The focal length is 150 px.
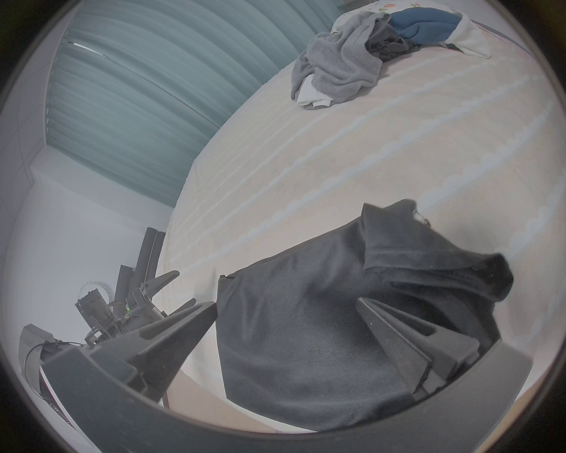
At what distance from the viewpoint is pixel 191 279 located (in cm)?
35.7

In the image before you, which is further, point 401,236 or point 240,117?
point 240,117

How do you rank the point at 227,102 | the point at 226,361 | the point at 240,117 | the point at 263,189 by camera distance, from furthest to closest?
1. the point at 227,102
2. the point at 240,117
3. the point at 263,189
4. the point at 226,361

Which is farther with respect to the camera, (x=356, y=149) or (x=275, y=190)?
(x=275, y=190)

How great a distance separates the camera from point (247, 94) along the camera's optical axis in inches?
41.19

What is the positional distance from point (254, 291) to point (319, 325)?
9.2 cm

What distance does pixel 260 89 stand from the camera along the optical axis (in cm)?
79.5

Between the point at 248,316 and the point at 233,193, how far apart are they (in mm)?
276

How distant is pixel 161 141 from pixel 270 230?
73.89 inches

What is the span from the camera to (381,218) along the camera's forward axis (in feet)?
0.362

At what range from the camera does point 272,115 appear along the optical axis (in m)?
0.398

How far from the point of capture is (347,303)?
0.111 metres

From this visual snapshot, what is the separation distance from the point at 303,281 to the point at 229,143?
0.661 m

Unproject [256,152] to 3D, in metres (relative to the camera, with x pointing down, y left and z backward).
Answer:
(-0.190, 0.068, -0.361)

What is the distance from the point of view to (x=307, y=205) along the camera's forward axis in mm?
194

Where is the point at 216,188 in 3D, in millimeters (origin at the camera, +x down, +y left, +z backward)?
(-122, 208, -450)

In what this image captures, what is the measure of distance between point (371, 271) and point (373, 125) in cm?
18.9

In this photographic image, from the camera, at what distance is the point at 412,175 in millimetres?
118

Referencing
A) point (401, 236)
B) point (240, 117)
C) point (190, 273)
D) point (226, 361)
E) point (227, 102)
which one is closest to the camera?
point (401, 236)

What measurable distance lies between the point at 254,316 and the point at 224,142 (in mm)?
752

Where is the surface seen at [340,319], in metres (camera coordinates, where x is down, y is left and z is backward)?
(0.075, -0.047, -0.109)

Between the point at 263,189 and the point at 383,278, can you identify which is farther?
the point at 263,189

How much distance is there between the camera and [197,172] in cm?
84.6
